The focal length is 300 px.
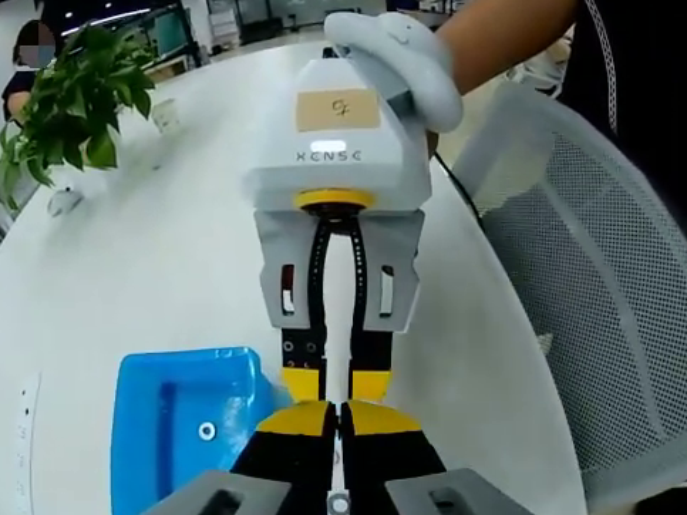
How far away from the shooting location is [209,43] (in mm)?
4123

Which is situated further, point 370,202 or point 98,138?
point 98,138

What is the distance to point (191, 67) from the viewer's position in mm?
1405

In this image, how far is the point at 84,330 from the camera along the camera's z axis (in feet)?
0.846

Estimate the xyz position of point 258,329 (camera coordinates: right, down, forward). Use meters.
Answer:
(-0.076, 0.064, 0.255)

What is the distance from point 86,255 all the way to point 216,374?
0.357 m

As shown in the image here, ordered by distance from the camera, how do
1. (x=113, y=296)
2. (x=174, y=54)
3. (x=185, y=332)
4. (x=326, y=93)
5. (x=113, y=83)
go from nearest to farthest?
1. (x=326, y=93)
2. (x=185, y=332)
3. (x=113, y=296)
4. (x=113, y=83)
5. (x=174, y=54)

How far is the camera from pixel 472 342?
0.756 ft

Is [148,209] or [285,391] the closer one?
[285,391]

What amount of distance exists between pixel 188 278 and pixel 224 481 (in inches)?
11.42

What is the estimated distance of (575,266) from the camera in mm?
233

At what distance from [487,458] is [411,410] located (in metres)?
0.073

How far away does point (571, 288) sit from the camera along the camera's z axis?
23.5cm

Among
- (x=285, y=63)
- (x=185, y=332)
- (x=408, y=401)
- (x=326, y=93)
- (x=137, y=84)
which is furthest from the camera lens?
(x=285, y=63)

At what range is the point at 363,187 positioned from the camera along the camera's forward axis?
0.297 feet

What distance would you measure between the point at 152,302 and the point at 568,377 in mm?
437

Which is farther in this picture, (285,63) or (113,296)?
(285,63)

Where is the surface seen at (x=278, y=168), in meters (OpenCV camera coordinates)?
(-0.019, -0.027, 0.086)

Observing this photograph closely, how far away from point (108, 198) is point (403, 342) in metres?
0.580

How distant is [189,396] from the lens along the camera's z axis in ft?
0.694

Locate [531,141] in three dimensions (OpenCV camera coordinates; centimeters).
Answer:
(21.8, -13.6, 28.1)

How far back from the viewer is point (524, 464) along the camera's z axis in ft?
0.511

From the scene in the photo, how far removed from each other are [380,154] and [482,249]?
0.823 ft
